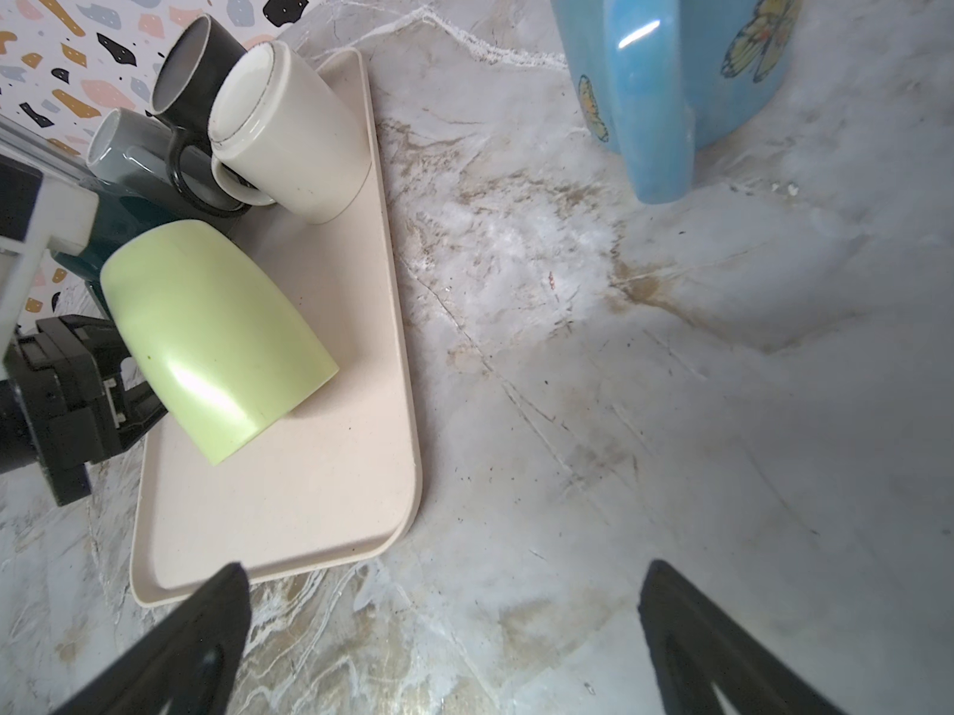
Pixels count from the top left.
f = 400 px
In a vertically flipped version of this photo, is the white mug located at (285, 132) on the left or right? left
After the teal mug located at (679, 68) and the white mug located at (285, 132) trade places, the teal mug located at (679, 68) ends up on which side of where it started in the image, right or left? left
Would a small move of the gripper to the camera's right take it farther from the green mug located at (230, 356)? yes
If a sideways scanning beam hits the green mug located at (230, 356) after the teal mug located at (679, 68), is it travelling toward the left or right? left
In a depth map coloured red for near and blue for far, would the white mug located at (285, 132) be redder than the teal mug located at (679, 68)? no
